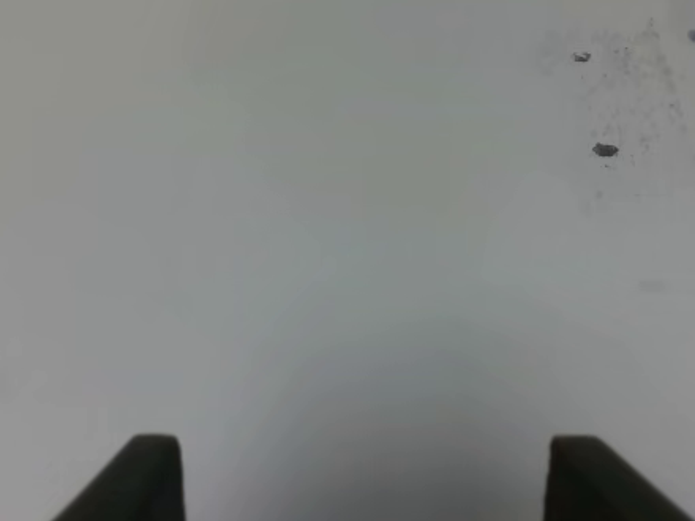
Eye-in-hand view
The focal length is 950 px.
Camera-to-point (158, 21) range? Tell me briefly. From the lens, point (158, 21) is about 506 mm away.
Of point (177, 120) and point (108, 326), which lies nearer to the camera? Use a full sentence. In the depth comparison of point (177, 120) and point (108, 326), the closer one is point (108, 326).
What distance is there between point (509, 146) and point (678, 370)? Use a full sentence. Point (678, 370) lies at a distance from point (509, 146) of about 131 mm.
Check if point (509, 146) is closer to camera than point (305, 507). (Y/N) N
From this vantage point, how far off is point (678, 370)? Use a full sentence. From the look of it, point (678, 370) is 387 mm from the camera.
How far are point (158, 21) and point (108, 326) from each other? Use a full sentence. The direct distance between point (158, 21) and point (108, 326) works out to 186 mm.
What's the distance from my viewpoint to point (548, 409)? Tell me briefly. The camera sees point (548, 409) at a depth of 378 mm.
